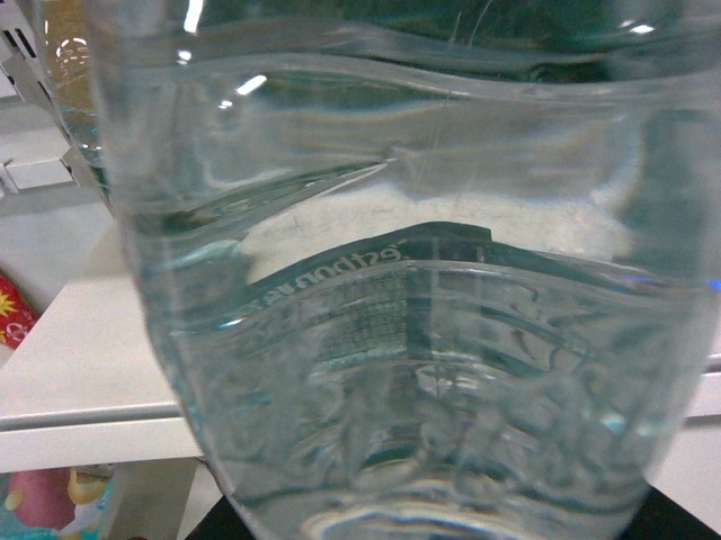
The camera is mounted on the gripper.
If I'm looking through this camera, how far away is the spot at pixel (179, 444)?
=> 10.4 in
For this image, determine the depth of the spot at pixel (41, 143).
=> 19.9 in
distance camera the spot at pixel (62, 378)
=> 11.4 in
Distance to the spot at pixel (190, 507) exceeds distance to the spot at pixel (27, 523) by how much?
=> 3.5 in
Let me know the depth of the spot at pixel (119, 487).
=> 18.6 in
